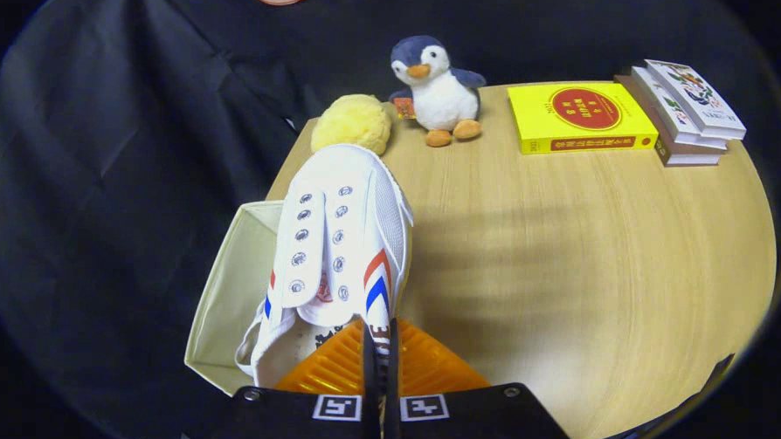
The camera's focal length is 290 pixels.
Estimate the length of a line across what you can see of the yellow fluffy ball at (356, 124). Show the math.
Actual size ≈ 14.8 cm
Opposite edges: (316, 123), (393, 125)
Size in pixels = sqrt((393 - 316)^2 + (125 - 123)^2) = 77 px
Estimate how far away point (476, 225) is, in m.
0.401
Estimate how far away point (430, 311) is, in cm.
34.9
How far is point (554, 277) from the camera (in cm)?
30.6
